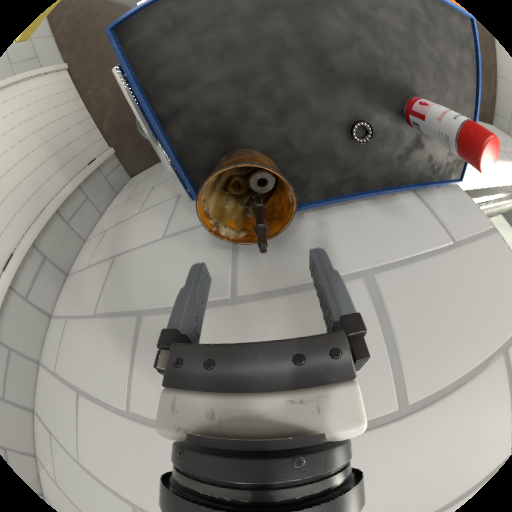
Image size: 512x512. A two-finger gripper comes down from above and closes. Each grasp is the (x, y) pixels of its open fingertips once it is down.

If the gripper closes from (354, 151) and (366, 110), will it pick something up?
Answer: Yes

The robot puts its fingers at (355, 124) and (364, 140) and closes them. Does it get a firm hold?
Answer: No

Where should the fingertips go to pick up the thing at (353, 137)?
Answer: [[352, 145], [368, 116]]

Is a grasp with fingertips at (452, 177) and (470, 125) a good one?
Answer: No

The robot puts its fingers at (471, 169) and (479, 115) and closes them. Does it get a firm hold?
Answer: Yes

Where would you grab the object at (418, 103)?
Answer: [[465, 168], [482, 119]]

